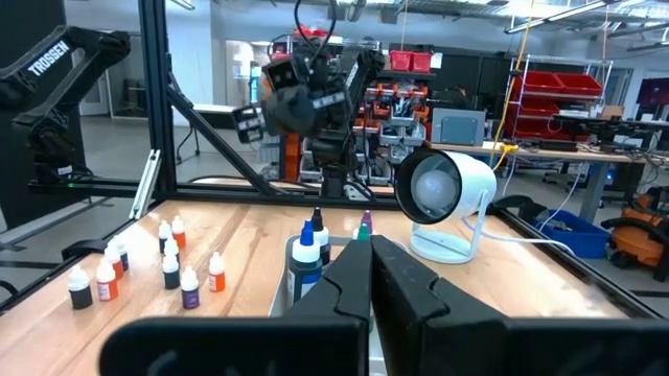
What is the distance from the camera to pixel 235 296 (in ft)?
1.36

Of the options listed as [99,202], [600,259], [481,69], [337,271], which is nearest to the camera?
[337,271]

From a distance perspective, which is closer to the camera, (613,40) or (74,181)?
(74,181)

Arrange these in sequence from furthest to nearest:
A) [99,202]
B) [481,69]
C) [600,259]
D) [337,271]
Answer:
[481,69] → [99,202] → [600,259] → [337,271]

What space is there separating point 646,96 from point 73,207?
5884 mm

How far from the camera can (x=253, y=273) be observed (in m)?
0.47

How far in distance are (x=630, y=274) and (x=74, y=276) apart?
295.8 cm

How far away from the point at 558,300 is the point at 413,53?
6.627 ft

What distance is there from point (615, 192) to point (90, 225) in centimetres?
460.0

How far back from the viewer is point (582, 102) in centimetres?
378.6

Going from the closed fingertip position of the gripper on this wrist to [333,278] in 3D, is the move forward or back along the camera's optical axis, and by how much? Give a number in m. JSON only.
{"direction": "back", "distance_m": 0.035}

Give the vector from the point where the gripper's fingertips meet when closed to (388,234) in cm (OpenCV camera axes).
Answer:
(8.5, 6.3, 50.9)

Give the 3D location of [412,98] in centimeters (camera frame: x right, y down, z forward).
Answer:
(49.8, -59.3, 221.1)

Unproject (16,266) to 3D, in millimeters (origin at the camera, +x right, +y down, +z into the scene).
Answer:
(-1795, 434, 1893)

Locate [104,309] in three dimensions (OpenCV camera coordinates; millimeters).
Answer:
(-258, 134, 374)

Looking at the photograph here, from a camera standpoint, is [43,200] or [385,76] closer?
[385,76]

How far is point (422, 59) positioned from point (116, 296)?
7.183 ft

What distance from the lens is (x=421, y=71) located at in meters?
2.18

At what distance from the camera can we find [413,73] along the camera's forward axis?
2.17 m

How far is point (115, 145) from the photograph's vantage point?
3.85m

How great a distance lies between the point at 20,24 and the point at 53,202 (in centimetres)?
120.1

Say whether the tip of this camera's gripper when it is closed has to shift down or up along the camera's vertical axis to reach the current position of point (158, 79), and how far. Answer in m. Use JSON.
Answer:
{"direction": "up", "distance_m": 0.230}

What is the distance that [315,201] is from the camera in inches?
28.78

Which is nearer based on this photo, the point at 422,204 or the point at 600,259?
the point at 422,204

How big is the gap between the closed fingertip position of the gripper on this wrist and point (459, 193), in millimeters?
375

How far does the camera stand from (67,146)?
0.70 meters

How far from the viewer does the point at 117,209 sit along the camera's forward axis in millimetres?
2777
